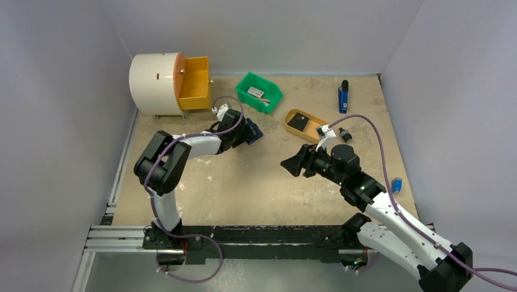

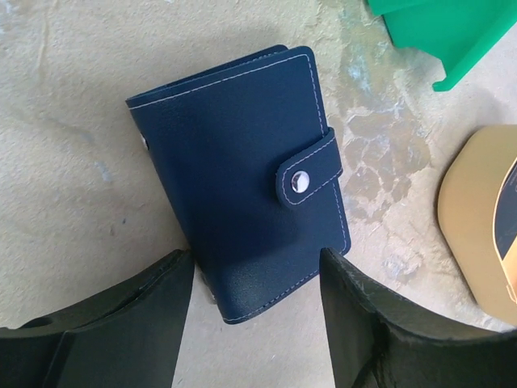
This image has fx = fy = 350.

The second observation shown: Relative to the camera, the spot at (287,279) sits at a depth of 6.2 inches.
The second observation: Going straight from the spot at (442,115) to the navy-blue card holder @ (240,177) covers 6.8 inches.
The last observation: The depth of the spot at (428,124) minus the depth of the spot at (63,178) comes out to 4.0 inches.
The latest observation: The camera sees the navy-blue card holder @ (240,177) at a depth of 5.3 inches.
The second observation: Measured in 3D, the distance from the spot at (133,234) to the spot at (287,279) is 2.7 inches.
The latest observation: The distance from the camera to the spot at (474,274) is 10.3 inches.
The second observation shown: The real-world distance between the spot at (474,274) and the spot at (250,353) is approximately 7.5 inches.
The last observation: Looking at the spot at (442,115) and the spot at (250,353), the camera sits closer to the spot at (250,353).
